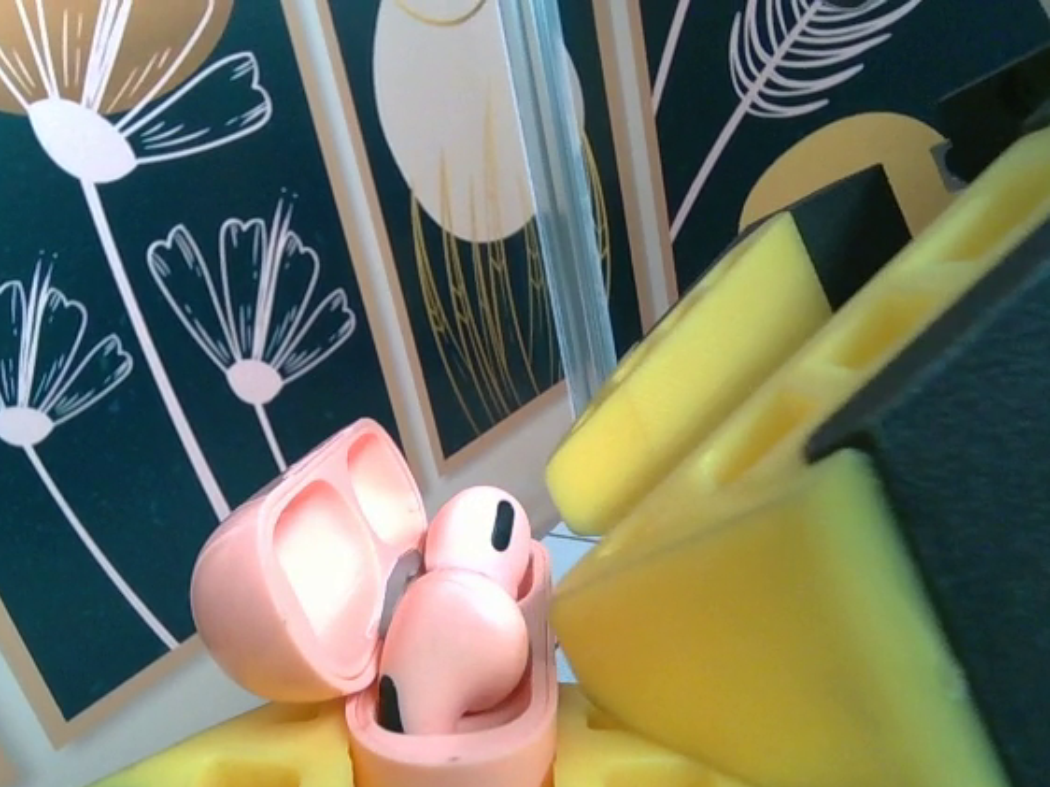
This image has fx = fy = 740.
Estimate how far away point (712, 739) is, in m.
0.067
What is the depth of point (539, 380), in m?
0.756
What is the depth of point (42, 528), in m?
0.403
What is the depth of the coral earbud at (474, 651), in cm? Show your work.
Real size: about 1.5 cm
Opposite edges: (382, 651), (527, 651)
Size in pixels = 527 - 382 = 145 px
Distance = focal length * real size / size in pixels = 740 * 1.5 / 145 = 7.7 cm
